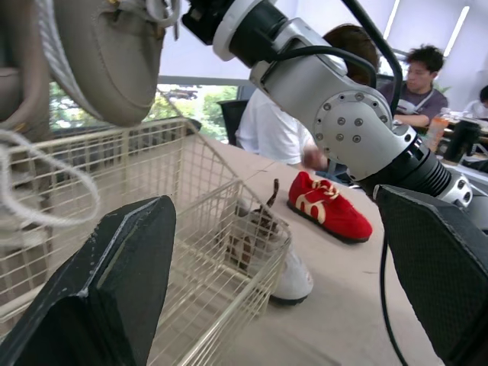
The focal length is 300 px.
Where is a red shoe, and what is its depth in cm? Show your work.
Pixel: (316, 200)
Endpoints: (292, 184), (370, 233)
Size in pixels = √((370 - 292)² + (233 - 184)²) = 92 px
True size ≈ 15.6 cm
Distance = focal length × true size / size in pixels = 300 × 15.6 / 92 = 50.9 cm
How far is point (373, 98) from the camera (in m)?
0.21
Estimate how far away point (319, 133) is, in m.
0.23
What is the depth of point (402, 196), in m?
0.08
